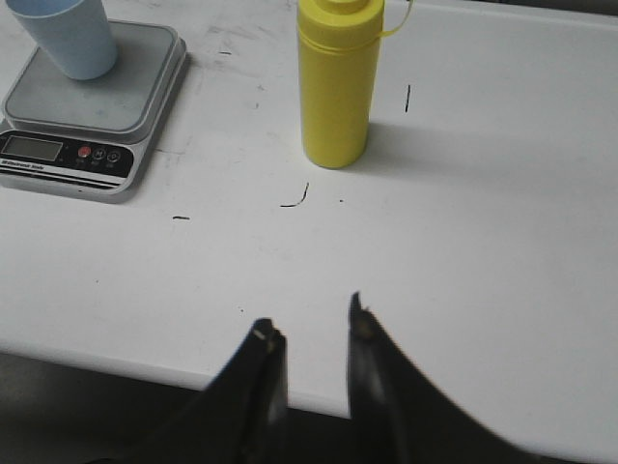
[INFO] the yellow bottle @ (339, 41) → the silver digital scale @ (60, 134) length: 290mm
